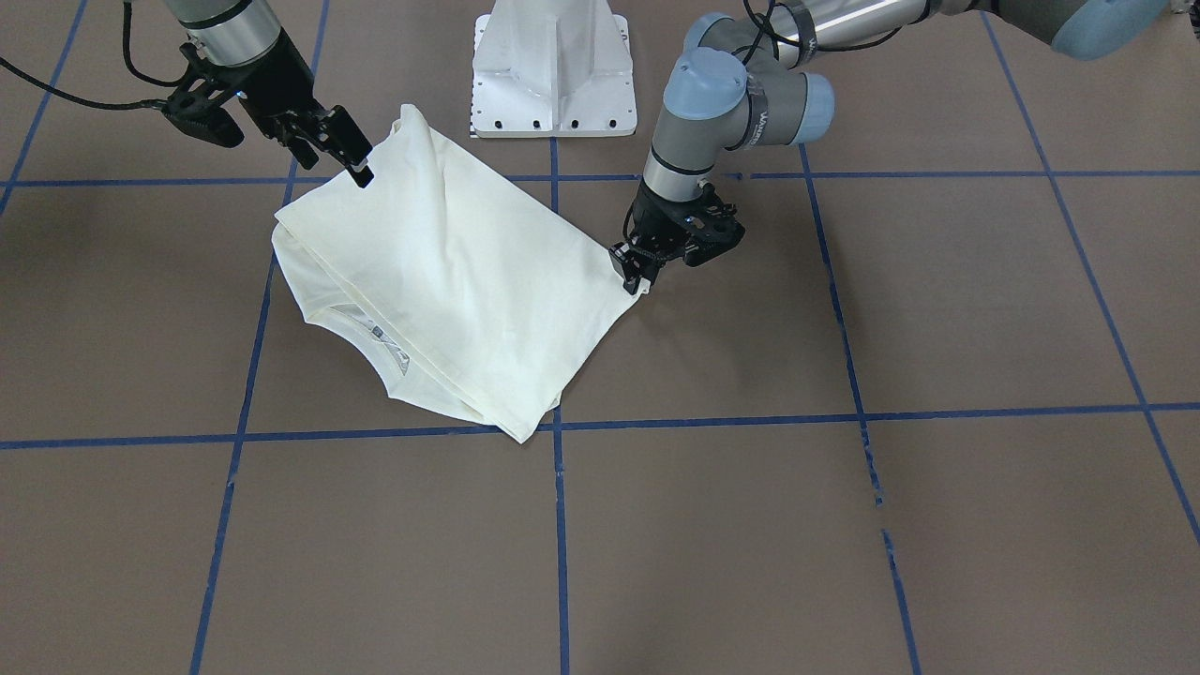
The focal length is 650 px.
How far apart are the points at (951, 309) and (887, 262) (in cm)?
11.1
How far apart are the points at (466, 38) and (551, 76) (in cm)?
25.0
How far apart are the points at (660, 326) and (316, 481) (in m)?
0.484
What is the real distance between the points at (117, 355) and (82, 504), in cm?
19.3
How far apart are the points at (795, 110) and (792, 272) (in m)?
0.311
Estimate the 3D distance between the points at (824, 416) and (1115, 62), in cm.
93.0
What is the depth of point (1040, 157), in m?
1.068
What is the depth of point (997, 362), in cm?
90.5
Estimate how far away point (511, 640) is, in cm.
72.9
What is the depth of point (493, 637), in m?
0.729
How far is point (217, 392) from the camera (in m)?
0.836
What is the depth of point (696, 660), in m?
0.728
